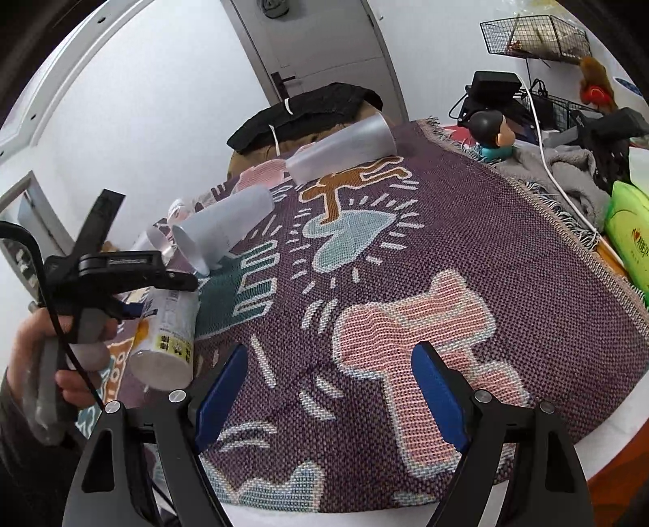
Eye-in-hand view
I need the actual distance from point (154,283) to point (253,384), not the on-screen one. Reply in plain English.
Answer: roughly 12.1 centimeters
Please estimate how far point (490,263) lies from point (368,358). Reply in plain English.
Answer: approx 12.4 centimeters
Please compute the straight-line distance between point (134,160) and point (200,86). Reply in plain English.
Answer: roughly 82.7 centimeters
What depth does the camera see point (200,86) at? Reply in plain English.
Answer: It's 117.1 centimeters away.
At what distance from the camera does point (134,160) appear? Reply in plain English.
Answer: I'd say 140.6 centimeters.
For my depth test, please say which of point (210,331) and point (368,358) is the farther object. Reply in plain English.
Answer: I'd go with point (210,331).
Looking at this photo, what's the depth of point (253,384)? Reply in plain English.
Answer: About 17.4 centimeters from the camera.
